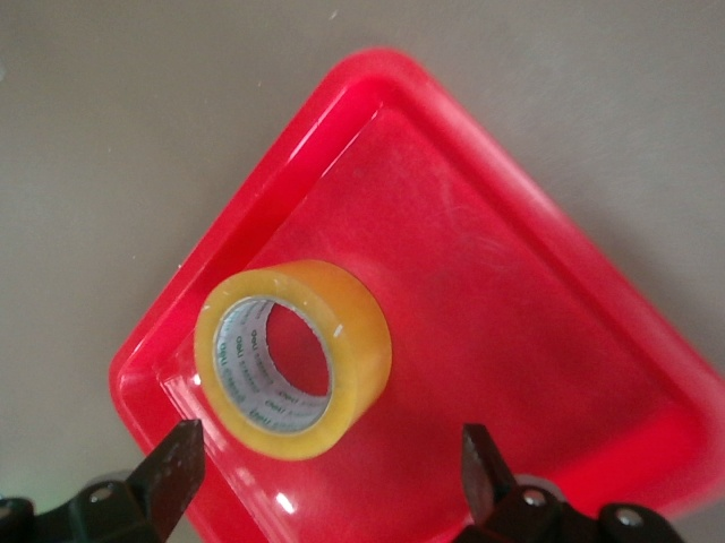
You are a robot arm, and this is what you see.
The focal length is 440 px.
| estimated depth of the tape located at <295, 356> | 30 centimetres. |
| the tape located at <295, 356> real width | 12 centimetres. |
